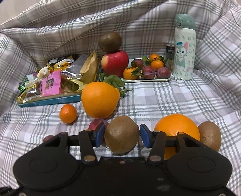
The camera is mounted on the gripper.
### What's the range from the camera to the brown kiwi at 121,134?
12.1 centimeters

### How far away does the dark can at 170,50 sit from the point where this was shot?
31.7 centimeters

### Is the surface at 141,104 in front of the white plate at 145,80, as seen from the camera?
Yes

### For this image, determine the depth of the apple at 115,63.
27.3 centimeters

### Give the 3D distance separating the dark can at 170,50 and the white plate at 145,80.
15.3 centimeters

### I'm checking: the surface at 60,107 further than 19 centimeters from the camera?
Yes

